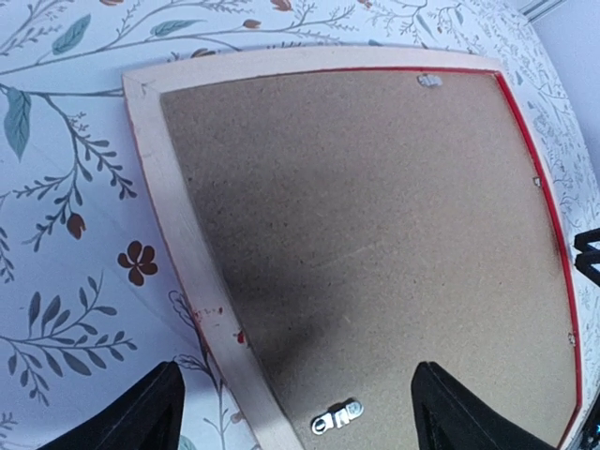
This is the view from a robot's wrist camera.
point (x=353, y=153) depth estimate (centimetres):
14.8
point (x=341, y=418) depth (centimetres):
12.0
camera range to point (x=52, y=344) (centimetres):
9.6
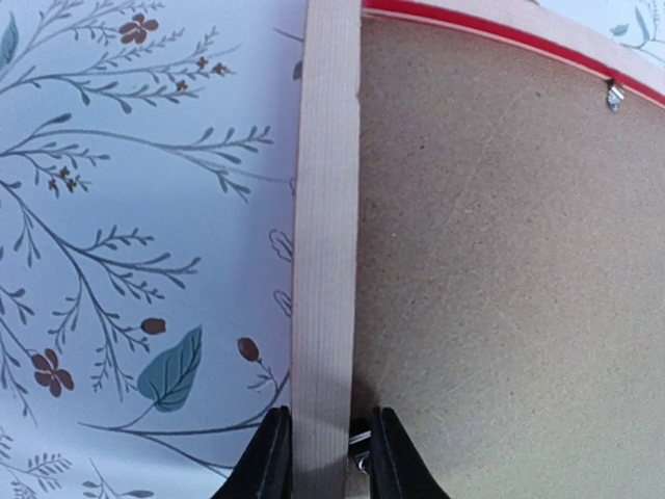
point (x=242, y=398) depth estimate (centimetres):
10.2
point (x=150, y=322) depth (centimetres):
9.9
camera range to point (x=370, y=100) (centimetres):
10.4
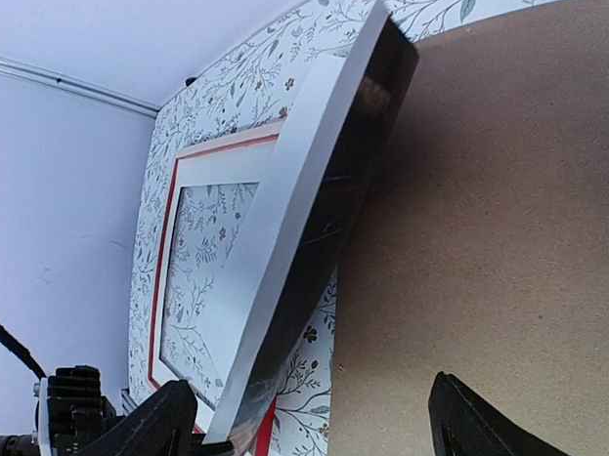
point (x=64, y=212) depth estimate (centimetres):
63.2
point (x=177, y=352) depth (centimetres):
48.9
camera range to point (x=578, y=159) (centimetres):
16.3
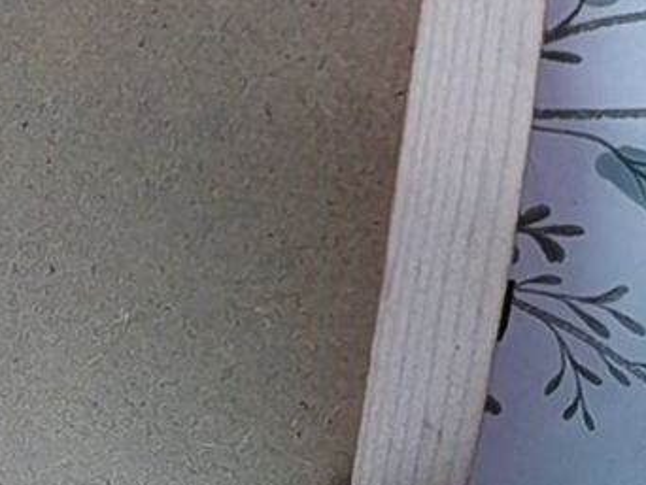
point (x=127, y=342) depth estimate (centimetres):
11.1
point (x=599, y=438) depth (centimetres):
9.2
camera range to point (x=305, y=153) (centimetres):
10.1
